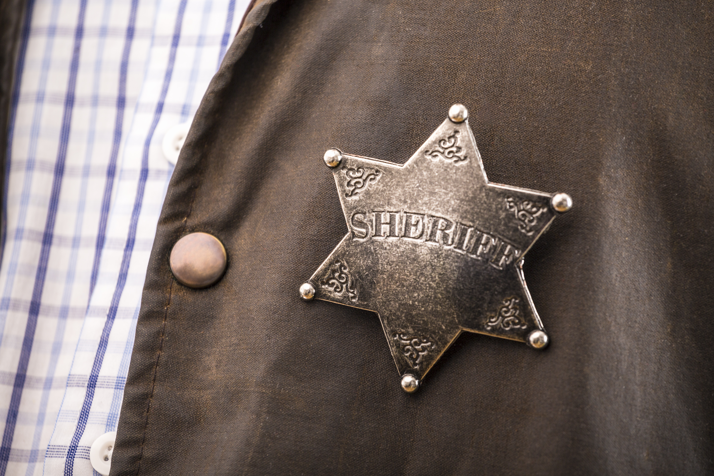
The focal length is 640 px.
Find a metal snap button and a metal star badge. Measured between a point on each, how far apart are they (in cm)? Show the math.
Metal snap button: pixel (198, 260), depth ≈ 17.5 cm
Metal star badge: pixel (435, 247), depth ≈ 15.7 cm
Difference in the image plane ≈ 6.3 cm
Depth difference = 17.5 − 15.7 = 1.8 cm
Distance = √(difference in the image plane² + depth difference²) = √(6.3² + 1.8²) = 6.6 cm
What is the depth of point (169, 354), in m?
0.177
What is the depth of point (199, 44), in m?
0.231
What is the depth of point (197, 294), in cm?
17.9
